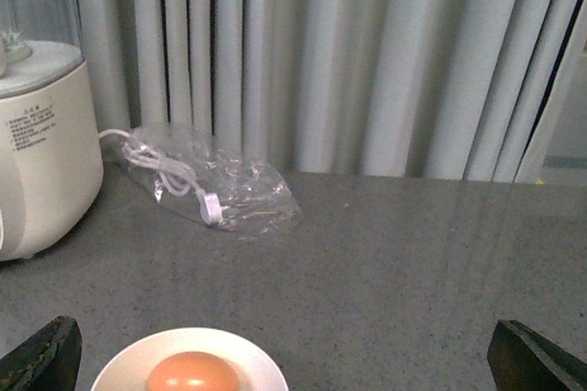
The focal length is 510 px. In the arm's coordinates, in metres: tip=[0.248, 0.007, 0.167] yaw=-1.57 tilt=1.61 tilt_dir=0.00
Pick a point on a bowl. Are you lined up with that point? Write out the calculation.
Bowl: pixel (266, 372)
Where the gripper would land if it went straight down: below the picture
Error right in the picture ≈ 0.009 m
Error up in the picture ≈ 0.161 m
Picture right, in the arm's axes = (cos(yaw), sin(yaw)) = (cos(-1.57), sin(-1.57)) = (0.001, -1.000)
Picture up, in the arm's axes = (-sin(yaw), cos(yaw)) = (1.000, 0.001)
Move = error right × picture right + error up × picture up = 0.009 × (0.001, -1.000) + 0.161 × (1.000, 0.001) = (0.161, -0.009) m
Target = tip + move = (0.248, 0.007) + (0.161, -0.009) = (0.409, -0.002) m
Distance to move = √(0.161² + (-0.009)²) = 0.161 m
Lined up (within 0.02 m)? 0.161 ≥ 0.02, so no
